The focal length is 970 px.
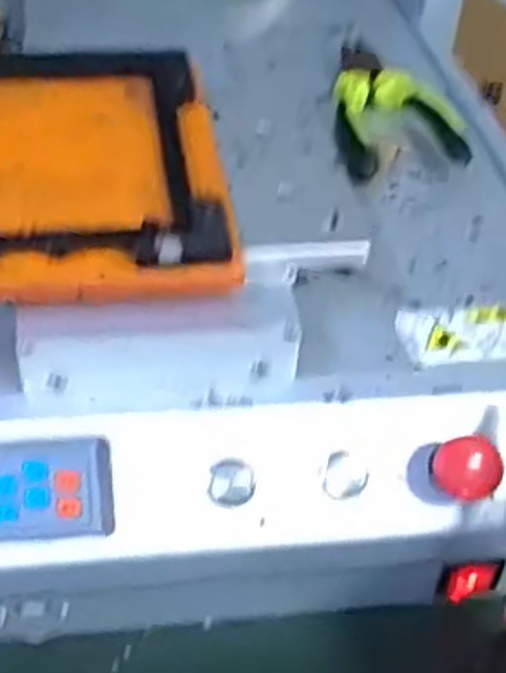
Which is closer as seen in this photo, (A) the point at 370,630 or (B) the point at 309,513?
(B) the point at 309,513

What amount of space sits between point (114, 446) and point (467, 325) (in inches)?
7.08

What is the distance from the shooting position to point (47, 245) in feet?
1.318

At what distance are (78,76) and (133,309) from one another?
183 mm

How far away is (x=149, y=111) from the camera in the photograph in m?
0.508

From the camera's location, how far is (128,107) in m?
0.513

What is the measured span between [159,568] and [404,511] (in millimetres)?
109

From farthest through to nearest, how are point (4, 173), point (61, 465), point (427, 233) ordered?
point (427, 233) → point (4, 173) → point (61, 465)

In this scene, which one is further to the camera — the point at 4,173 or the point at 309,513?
the point at 4,173

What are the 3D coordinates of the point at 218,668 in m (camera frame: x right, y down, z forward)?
(-0.016, 0.159, 0.453)

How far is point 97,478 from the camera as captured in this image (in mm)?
401

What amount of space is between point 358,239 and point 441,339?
0.062 m

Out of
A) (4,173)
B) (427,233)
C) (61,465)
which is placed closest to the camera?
(61,465)

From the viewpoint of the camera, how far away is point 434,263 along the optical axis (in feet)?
1.645

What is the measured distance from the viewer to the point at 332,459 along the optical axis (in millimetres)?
417

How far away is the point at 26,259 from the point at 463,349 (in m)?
0.204

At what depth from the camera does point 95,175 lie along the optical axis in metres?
0.468

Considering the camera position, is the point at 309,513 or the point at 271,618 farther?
the point at 271,618

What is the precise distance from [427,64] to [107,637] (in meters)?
0.440

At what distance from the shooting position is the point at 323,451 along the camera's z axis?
41.7 centimetres

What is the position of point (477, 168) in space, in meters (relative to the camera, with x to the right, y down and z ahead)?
(0.130, -0.097, 0.579)

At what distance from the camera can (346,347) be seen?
44.7cm

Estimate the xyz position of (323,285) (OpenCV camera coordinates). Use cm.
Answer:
(3.4, -2.4, 47.7)
